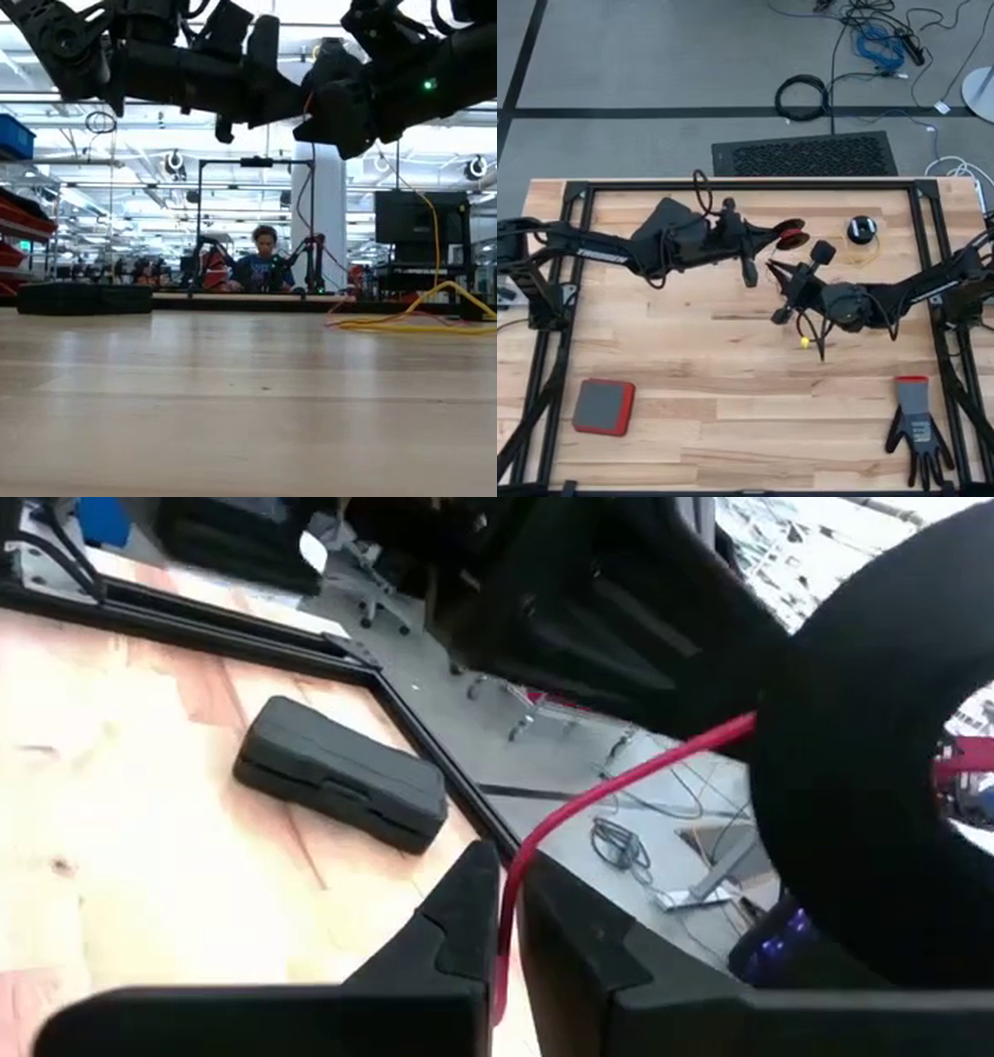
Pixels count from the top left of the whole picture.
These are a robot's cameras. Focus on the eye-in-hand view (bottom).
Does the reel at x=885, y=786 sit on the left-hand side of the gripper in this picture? No.
